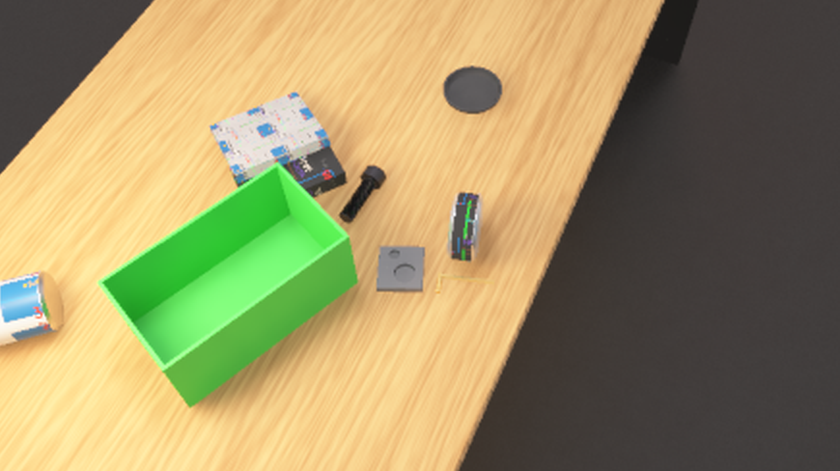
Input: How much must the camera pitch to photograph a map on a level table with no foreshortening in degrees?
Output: around 31 deg
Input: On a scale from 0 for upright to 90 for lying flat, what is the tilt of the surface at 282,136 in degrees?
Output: around 73 deg
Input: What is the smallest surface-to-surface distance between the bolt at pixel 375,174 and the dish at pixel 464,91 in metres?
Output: around 0.151 metres
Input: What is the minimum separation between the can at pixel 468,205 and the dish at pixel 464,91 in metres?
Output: around 0.168 metres
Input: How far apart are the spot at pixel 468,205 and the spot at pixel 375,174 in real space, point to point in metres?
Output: around 0.158 metres
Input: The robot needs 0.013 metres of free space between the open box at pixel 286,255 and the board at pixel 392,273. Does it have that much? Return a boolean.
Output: true
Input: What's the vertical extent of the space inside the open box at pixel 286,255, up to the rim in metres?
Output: around 0.108 metres
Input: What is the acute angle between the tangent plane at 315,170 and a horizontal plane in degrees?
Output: around 1 deg
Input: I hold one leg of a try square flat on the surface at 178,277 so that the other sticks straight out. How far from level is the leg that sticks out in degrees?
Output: around 1 deg
